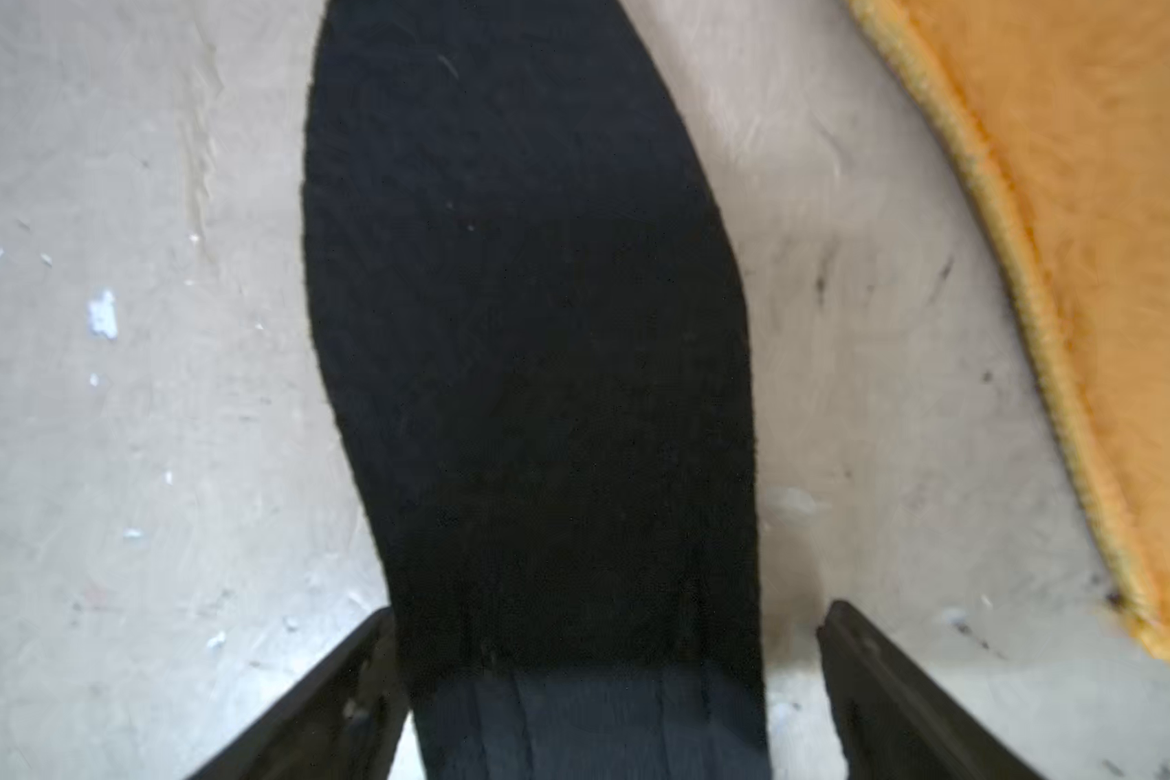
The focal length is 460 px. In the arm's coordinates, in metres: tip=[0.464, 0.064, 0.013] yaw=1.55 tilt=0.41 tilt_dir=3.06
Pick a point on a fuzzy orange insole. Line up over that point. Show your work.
Fuzzy orange insole: pixel (1087, 71)
Going straight down, the gripper lands at: (612, 631)
Gap right in the image ≈ 0.083 m
Gap up in the image ≈ 0.101 m
Image right, in the arm's axes = (cos(yaw), sin(yaw)) = (cos(1.55), sin(1.55)) = (0.021, 1.000)
Image up, in the arm's axes = (-sin(yaw), cos(yaw)) = (-1.000, 0.021)
Move = gap right × image right + gap up × image up = 0.083 × (0.021, 1.000) + 0.101 × (-1.000, 0.021) = (-0.099, 0.085) m
Goal = tip + move = (0.464, 0.064) + (-0.099, 0.085) = (0.365, 0.149) m
Length of the move = √((-0.099)² + 0.085²) = 0.130 m
Already lined up (within 0.02 m)? 0.130 ≥ 0.02, so no
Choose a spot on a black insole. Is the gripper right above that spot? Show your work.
Black insole: pixel (527, 303)
Going straight down, the gripper lands at: (612, 631)
Gap right in the image ≈ -0.016 m
Gap up in the image ≈ 0.063 m
Image right, in the arm's axes = (cos(yaw), sin(yaw)) = (cos(1.55), sin(1.55)) = (0.021, 1.000)
Image up, in the arm's axes = (-sin(yaw), cos(yaw)) = (-1.000, 0.021)
Move = gap right × image right + gap up × image up = -0.016 × (0.021, 1.000) + 0.063 × (-1.000, 0.021) = (-0.063, -0.015) m
Goal = tip + move = (0.464, 0.064) + (-0.063, -0.015) = (0.401, 0.049) m
Length of the move = √((-0.063)² + (-0.015)²) = 0.065 m
Lined up (within 0.02 m)? 0.065 ≥ 0.02, so no
